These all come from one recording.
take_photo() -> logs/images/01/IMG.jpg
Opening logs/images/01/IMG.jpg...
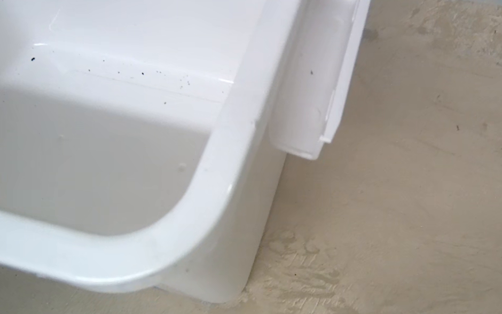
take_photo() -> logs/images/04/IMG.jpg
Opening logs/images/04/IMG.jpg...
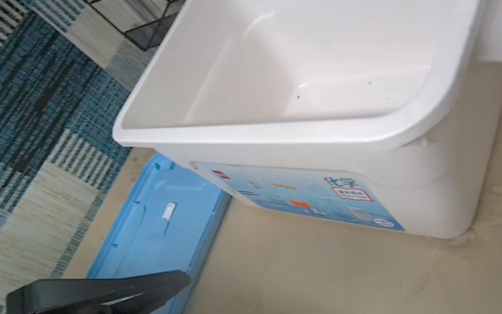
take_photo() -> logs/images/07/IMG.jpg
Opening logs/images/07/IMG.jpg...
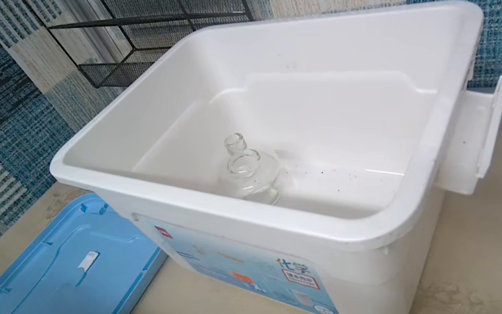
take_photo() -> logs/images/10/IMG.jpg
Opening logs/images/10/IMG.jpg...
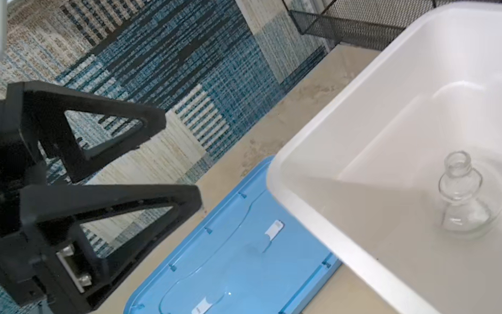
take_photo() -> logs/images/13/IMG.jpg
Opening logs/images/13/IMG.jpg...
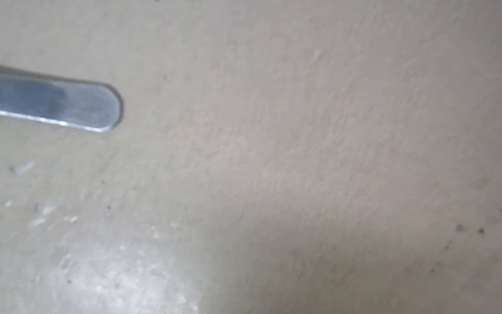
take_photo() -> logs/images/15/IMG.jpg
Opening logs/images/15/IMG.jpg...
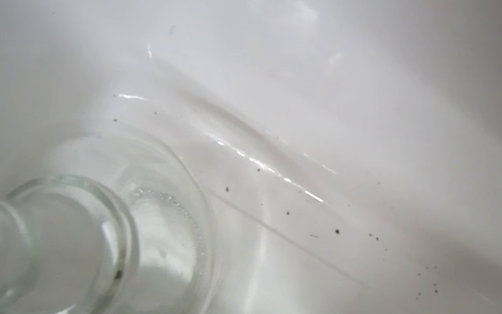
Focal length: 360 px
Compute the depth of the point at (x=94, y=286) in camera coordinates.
96 millimetres
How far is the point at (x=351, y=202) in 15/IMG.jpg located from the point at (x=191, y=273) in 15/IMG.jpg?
72 millimetres
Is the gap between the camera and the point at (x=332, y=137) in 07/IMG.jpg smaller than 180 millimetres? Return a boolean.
false
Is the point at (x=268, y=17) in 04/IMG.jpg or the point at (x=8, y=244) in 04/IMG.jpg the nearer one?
the point at (x=268, y=17) in 04/IMG.jpg
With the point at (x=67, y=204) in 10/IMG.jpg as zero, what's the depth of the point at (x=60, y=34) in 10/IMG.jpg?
456 millimetres
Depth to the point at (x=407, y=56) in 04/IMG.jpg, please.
391 millimetres
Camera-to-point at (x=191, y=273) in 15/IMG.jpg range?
152 millimetres
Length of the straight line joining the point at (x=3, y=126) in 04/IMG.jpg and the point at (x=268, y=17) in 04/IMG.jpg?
540 millimetres
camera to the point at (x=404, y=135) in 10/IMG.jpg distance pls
344 millimetres
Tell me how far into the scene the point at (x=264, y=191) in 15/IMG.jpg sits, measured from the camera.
155 millimetres
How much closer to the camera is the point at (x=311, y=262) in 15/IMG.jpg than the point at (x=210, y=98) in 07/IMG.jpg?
330 millimetres
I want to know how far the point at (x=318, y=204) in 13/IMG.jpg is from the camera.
91 millimetres
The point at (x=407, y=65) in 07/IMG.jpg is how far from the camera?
333 millimetres
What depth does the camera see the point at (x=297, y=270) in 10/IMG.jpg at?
429 millimetres
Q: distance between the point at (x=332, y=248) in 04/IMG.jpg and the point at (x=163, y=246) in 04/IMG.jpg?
277 millimetres
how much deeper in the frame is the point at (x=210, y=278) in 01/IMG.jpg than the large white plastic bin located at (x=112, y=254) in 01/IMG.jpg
77 millimetres
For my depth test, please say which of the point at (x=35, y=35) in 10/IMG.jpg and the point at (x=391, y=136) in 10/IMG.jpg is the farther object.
the point at (x=35, y=35) in 10/IMG.jpg
